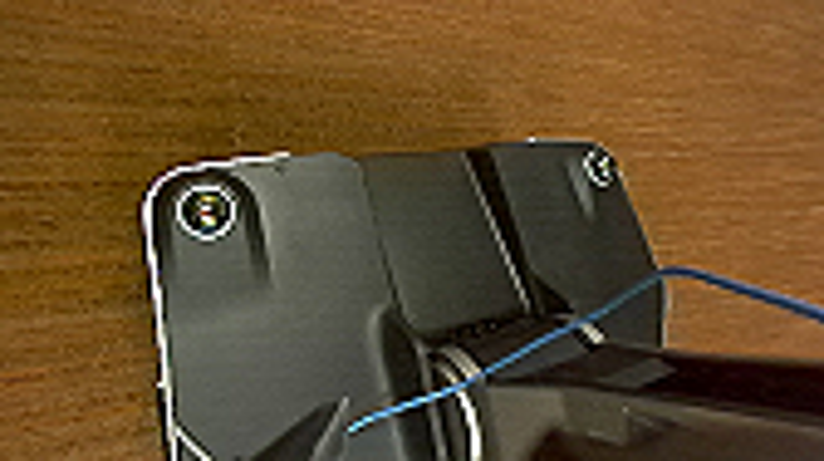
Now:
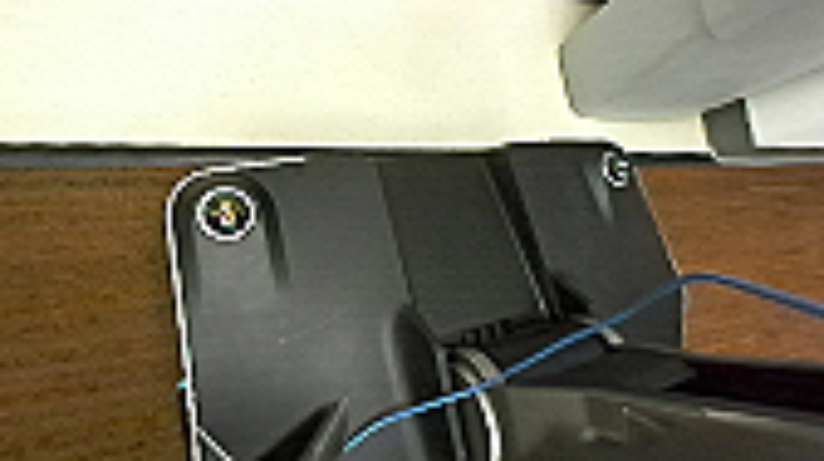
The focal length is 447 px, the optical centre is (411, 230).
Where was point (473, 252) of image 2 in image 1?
[456, 251]
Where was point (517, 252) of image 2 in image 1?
[502, 252]
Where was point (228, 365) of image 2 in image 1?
[208, 365]
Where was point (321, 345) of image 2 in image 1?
[303, 345]
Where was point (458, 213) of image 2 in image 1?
[442, 212]
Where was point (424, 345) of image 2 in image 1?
[406, 346]
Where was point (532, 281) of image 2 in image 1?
[516, 282]
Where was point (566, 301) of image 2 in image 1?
[548, 300]
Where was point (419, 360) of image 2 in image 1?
[401, 360]
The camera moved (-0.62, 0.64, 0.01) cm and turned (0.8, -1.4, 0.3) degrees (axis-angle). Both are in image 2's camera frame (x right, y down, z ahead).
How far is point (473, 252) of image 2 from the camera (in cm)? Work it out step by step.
Same point in image 1: (456, 251)
Lens distortion: small
Without the rotation = (456, 251) rotated by (-0.8, 1.4, -0.3) degrees = (467, 257)
Disparity in x = 467 - 473 = -6 px, too small to triangulate
Depth ~ 56.9 cm
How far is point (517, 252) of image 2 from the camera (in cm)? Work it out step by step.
Same point in image 1: (502, 252)
Lens distortion: small
Without the rotation = (502, 252) rotated by (-0.8, 1.4, -0.3) degrees = (514, 258)
Disparity in y = 258 - 252 = 6 px, too small to triangulate
Depth ~ 59.1 cm
